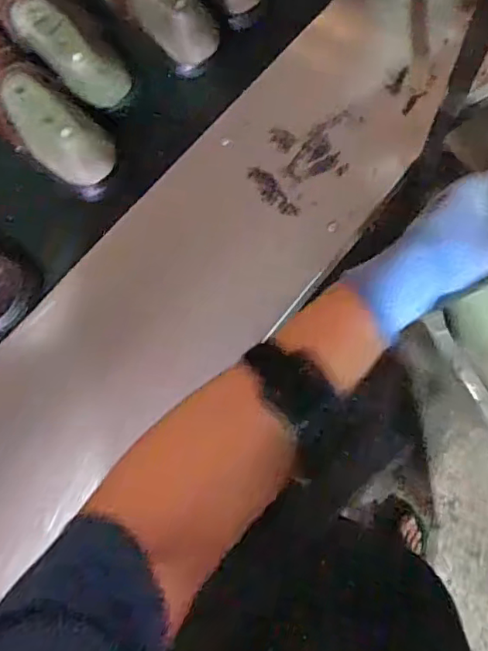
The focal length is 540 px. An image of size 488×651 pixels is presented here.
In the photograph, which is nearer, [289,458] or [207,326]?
[289,458]

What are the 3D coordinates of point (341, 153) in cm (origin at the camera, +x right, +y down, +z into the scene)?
(12.1, -21.2, 62.5)

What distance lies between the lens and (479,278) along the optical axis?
31.7 cm

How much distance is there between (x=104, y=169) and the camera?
63.7cm

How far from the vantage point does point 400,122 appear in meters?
0.613

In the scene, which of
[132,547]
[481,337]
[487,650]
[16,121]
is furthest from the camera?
[487,650]

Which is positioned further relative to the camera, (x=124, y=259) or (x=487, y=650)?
(x=487, y=650)

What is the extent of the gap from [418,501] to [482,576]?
0.667 ft

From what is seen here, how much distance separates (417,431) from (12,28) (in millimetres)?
1105

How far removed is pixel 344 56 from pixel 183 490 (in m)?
0.544

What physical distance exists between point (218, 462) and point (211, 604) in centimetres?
31.4

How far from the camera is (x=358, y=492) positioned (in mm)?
1280

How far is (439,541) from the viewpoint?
128.0 cm

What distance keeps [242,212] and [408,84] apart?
10.52 inches

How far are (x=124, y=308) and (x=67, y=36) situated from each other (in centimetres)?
31.1

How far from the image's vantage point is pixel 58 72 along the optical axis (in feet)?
1.969

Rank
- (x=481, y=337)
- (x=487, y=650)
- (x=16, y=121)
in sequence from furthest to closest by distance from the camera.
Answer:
(x=487, y=650)
(x=16, y=121)
(x=481, y=337)

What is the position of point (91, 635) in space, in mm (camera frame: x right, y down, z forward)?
(-62, 129, 298)

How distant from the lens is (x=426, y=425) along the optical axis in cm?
127.0

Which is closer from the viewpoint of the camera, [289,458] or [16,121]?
[289,458]

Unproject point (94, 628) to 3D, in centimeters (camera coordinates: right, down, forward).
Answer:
(-6.0, 12.7, 29.9)

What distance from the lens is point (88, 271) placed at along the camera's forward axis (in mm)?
664

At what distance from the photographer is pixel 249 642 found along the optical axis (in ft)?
1.931
